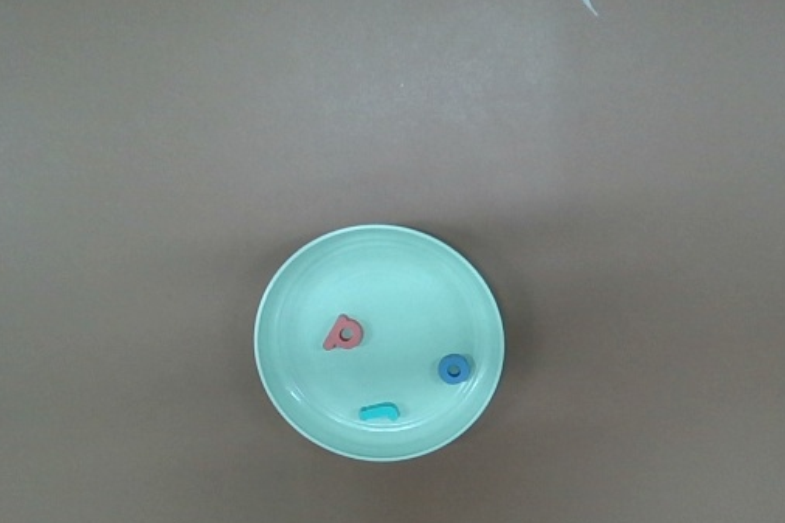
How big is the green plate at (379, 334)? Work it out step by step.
Real span ≈ 19.9 cm
Edges: (255, 342), (503, 342)
Apparent span = 503 - 255 = 248 px
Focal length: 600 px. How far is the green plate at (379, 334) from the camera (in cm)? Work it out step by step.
Depth = focal length · real span / apparent span = 600 · 19.9 / 248 = 48.1 cm
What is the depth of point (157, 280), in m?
0.49
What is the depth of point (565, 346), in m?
0.51
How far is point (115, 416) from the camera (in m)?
0.52
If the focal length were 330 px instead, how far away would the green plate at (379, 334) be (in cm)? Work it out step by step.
Depth = focal length · real span / apparent span = 330 · 19.9 / 248 = 26.5 cm
